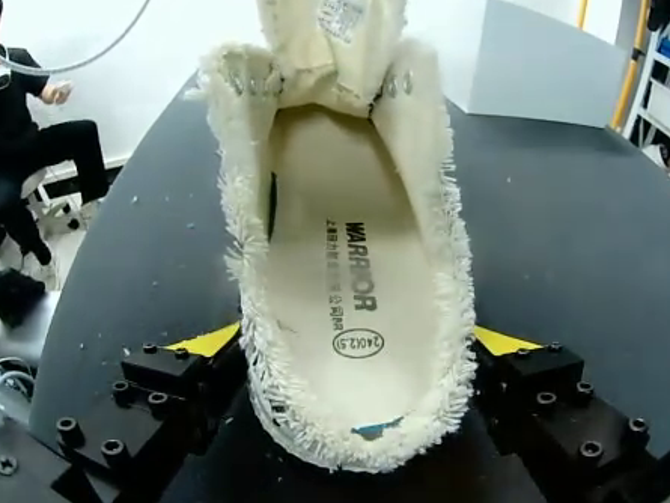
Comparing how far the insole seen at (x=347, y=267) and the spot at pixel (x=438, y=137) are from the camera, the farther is the insole seen at (x=347, y=267).
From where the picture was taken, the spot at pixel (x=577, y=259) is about 0.161 metres away.
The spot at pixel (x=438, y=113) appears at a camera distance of 0.099 metres.
